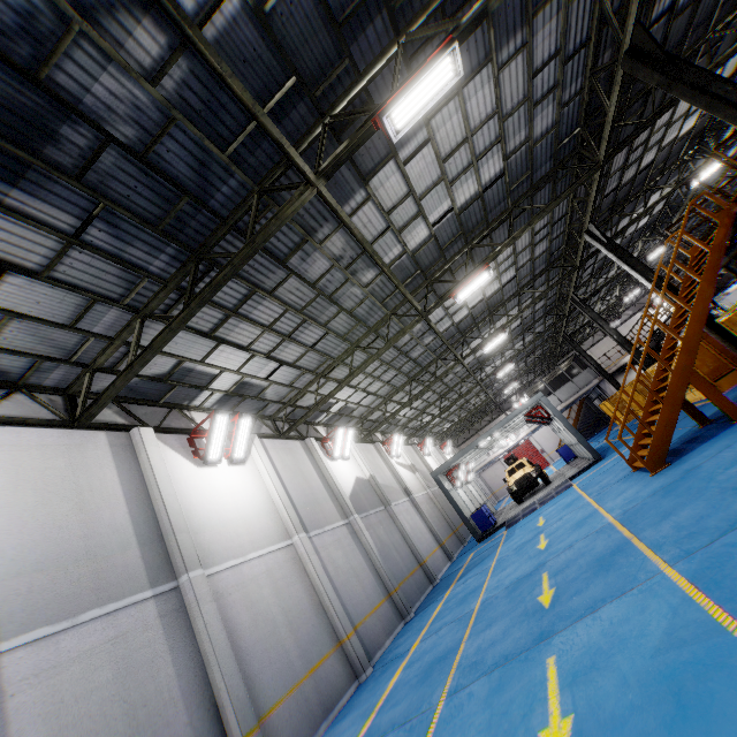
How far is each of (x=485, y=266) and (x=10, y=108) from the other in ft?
39.1

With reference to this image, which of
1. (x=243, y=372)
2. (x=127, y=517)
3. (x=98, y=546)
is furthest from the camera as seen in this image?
(x=243, y=372)

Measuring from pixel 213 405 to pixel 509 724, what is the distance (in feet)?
37.3

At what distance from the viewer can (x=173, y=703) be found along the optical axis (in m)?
6.38

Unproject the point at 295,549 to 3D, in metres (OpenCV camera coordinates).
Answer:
(-2.25, 5.58, 11.34)

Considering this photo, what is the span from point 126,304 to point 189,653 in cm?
716

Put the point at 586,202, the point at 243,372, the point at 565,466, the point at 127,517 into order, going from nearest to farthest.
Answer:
the point at 127,517 < the point at 243,372 < the point at 586,202 < the point at 565,466

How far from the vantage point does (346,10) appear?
19.9 feet

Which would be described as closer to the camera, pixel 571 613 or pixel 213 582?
pixel 571 613

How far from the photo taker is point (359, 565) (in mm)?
13445

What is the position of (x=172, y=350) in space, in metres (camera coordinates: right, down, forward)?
(-5.18, -0.47, 9.72)

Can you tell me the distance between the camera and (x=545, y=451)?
44688 millimetres

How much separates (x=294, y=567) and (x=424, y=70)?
12.1 metres

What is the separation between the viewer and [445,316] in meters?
17.4

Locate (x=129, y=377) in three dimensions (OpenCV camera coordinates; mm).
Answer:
(-5203, 188, 8023)

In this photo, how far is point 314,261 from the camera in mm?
10078

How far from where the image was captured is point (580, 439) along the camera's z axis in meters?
19.5

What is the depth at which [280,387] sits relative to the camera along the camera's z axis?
46.7 ft

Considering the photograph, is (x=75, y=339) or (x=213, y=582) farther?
(x=213, y=582)

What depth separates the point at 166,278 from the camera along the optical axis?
8.02m

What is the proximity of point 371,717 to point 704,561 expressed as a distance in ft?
21.1

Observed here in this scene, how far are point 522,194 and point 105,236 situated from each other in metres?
12.6

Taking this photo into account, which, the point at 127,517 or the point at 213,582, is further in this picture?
the point at 213,582
